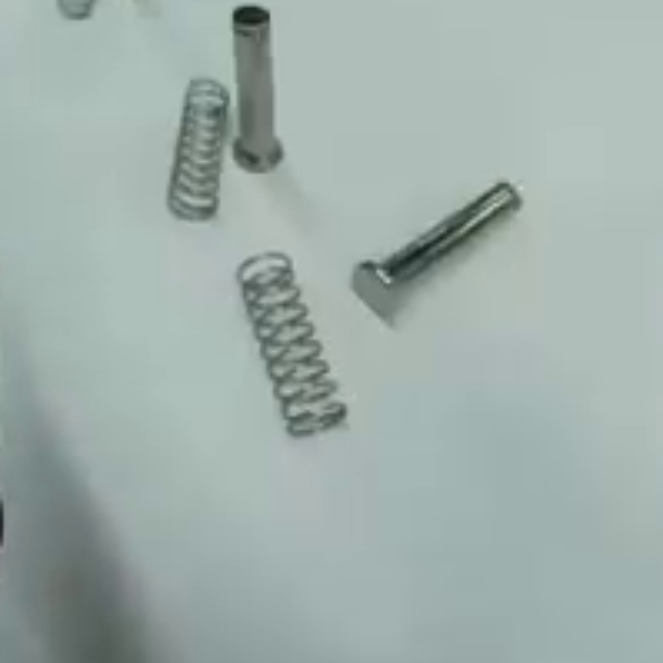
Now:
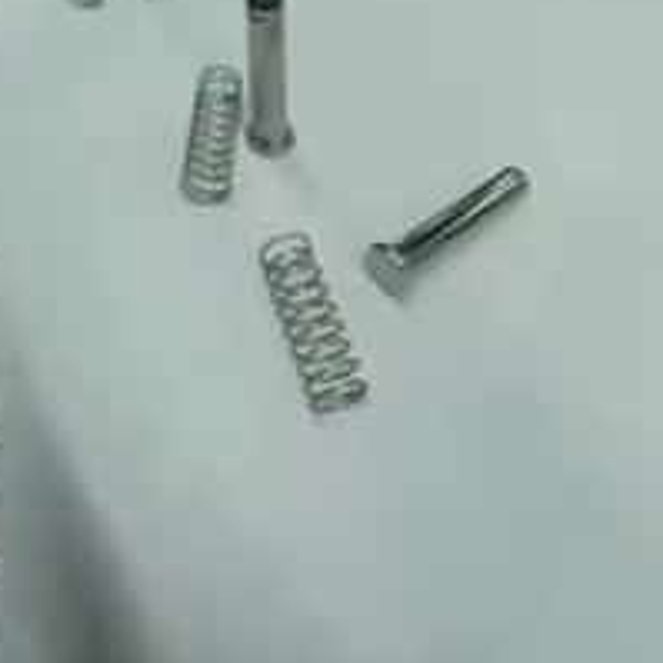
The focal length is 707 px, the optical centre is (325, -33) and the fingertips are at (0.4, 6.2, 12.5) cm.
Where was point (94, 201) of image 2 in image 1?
[80, 216]
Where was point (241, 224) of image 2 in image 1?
[228, 240]
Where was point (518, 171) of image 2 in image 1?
[511, 186]
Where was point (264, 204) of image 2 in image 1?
[252, 220]
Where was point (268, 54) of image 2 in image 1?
[254, 69]
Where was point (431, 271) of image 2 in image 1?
[421, 289]
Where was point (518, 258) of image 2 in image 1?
[510, 274]
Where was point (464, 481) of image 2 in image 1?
[447, 501]
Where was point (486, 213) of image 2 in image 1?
[478, 229]
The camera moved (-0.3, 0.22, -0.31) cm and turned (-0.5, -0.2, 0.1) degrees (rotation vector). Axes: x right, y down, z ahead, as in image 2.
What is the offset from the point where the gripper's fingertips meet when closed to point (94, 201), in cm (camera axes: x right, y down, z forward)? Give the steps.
In image 1: (80, 216)
Lens distortion: too large to triangulate
Depth by eye ≈ 20.9 cm
Right of the camera ≈ -7.4 cm
Down from the camera ≈ 7.5 cm
Offset = (right, down, depth) − fingertips = (-7.4, 7.5, 20.9) − (0.4, 6.2, 12.5) = (-7.8, 1.3, 8.4) cm
If I closed now, would that point be between the fingertips? no
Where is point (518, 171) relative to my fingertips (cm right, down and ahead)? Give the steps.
In image 1: (511, 186)
Lens distortion: too large to triangulate
Depth by eye ≈ 21.6 cm
Right of the camera ≈ 6.2 cm
Down from the camera ≈ 6.6 cm
Offset = (right, down, depth) − fingertips = (6.2, 6.6, 21.6) − (0.4, 6.2, 12.5) = (5.8, 0.4, 9.1) cm
If I closed now, would that point be between the fingertips? no
